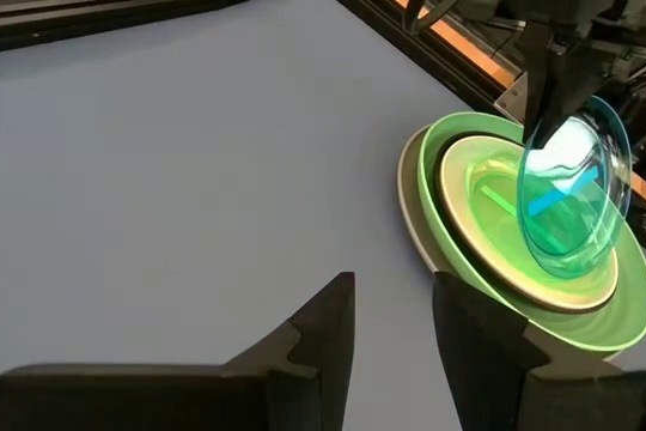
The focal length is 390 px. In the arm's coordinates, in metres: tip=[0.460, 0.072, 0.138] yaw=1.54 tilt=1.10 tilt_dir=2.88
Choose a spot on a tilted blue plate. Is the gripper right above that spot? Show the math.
Tilted blue plate: pixel (571, 184)
Where the gripper would land: (267, 409)
Gap right in the image: about 0.211 m
Gap up in the image: about 0.177 m
Image right, in the arm's axes = (cos(yaw), sin(yaw)) = (cos(1.54), sin(1.54)) = (0.031, 1.000)
Image up, in the arm's axes = (-sin(yaw), cos(yaw)) = (-1.000, 0.031)
Move = gap right * image right + gap up * image up = 0.211 * (0.031, 1.000) + 0.177 * (-1.000, 0.031) = (-0.170, 0.216) m
Target = tip + move = (0.460, 0.072) + (-0.170, 0.216) = (0.290, 0.288) m
Length of the move = sqrt((-0.170)^2 + 0.216^2) = 0.275 m
Lined up (within 0.02 m)? 0.275 >= 0.02, so no
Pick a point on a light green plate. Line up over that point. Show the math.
Light green plate: pixel (622, 314)
Where the gripper would land: (267, 409)
Gap right in the image: about 0.284 m
Gap up in the image: about 0.096 m
Image right, in the arm's axes = (cos(yaw), sin(yaw)) = (cos(1.54), sin(1.54)) = (0.031, 1.000)
Image up, in the arm's axes = (-sin(yaw), cos(yaw)) = (-1.000, 0.031)
Move = gap right * image right + gap up * image up = 0.284 * (0.031, 1.000) + 0.096 * (-1.000, 0.031) = (-0.087, 0.287) m
Target = tip + move = (0.460, 0.072) + (-0.087, 0.287) = (0.373, 0.359) m
Length of the move = sqrt((-0.087)^2 + 0.287^2) = 0.300 m
Already lined up (within 0.02 m)? 0.300 >= 0.02, so no
